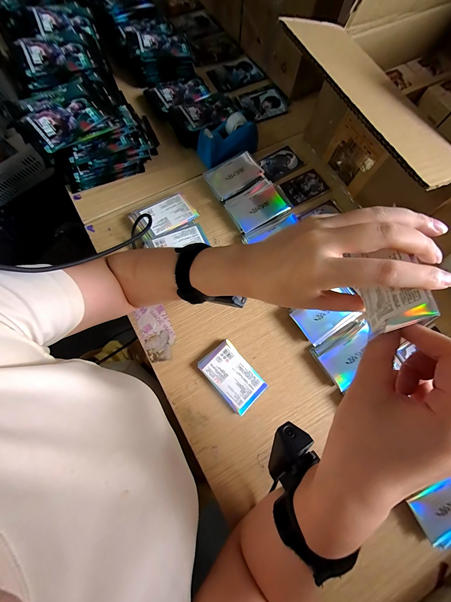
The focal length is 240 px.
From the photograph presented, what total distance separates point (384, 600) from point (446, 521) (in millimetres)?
130

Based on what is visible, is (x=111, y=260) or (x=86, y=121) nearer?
(x=111, y=260)

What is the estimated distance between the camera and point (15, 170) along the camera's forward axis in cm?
62.0

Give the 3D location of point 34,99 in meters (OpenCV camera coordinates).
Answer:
(-0.327, -0.343, 0.407)

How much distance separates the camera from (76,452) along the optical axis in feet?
0.615

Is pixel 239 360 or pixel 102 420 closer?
pixel 102 420

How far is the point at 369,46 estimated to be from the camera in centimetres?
39.3

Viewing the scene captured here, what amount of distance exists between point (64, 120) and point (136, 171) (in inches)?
5.08

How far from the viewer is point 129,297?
0.306 metres

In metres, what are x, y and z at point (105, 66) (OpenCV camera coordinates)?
(-0.241, -0.472, 0.479)

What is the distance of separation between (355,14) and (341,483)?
0.562 meters

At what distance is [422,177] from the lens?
0.235 m

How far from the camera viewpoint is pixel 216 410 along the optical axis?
14.04 inches

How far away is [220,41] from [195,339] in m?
0.719

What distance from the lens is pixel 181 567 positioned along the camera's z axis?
0.691 ft

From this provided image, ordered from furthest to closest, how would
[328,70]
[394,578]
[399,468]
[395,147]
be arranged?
[394,578] > [328,70] > [395,147] > [399,468]

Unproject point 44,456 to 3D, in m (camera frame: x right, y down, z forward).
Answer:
(-0.128, 0.110, 0.169)

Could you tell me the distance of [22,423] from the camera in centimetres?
16.9

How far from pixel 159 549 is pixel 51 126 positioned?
1.925ft

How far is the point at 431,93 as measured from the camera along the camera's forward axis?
460 millimetres

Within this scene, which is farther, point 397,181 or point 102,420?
point 397,181

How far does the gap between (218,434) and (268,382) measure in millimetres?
105

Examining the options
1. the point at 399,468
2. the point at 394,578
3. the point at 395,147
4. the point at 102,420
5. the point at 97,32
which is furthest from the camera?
the point at 97,32
